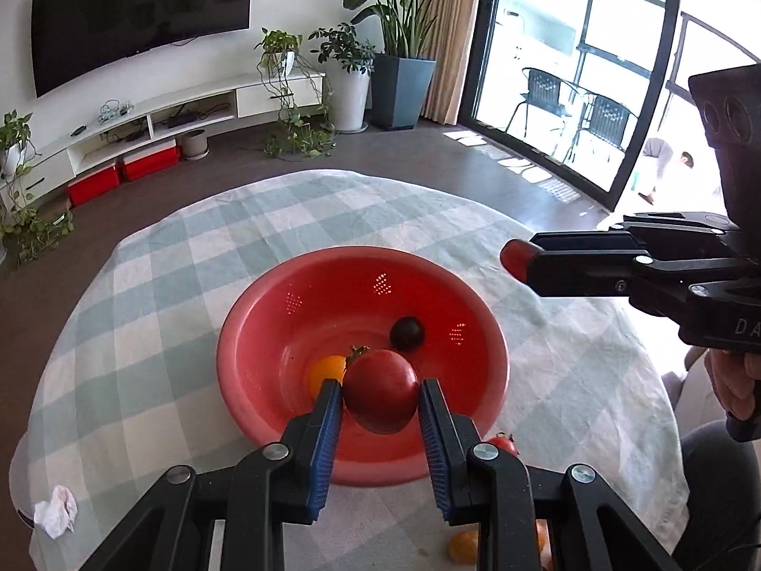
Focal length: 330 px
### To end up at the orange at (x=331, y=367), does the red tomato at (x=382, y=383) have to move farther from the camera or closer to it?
farther

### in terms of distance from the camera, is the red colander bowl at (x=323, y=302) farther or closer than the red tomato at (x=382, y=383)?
farther

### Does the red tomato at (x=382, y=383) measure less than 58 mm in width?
yes

